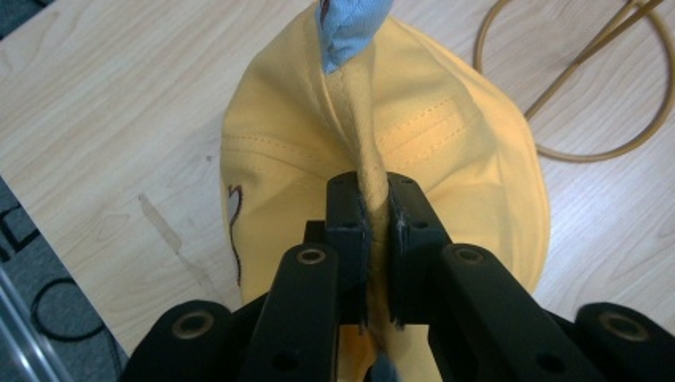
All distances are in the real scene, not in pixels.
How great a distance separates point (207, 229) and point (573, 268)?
28.6cm

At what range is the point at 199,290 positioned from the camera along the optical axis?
0.885ft

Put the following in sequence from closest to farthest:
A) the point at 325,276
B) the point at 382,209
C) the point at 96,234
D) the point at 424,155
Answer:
the point at 325,276 < the point at 382,209 < the point at 424,155 < the point at 96,234

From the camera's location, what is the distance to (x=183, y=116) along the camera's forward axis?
0.944ft

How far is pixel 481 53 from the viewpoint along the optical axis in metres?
0.28

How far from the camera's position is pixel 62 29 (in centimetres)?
30.1

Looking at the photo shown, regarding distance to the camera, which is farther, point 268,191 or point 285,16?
point 285,16

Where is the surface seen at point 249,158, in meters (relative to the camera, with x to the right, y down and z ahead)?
(-0.036, -0.014, 0.142)

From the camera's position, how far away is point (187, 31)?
29.6 centimetres

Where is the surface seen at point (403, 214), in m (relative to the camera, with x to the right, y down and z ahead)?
(0.016, 0.006, 0.084)

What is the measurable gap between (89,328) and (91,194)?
0.83 m

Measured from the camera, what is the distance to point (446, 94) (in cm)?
14.3

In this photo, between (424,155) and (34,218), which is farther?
(34,218)

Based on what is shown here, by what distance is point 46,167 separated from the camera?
0.941 feet

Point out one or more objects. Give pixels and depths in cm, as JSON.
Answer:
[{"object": "cap", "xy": [454, 152], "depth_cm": 13.7}]

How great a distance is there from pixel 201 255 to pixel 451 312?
245mm

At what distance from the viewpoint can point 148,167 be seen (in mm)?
284

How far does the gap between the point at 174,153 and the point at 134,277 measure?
0.10m
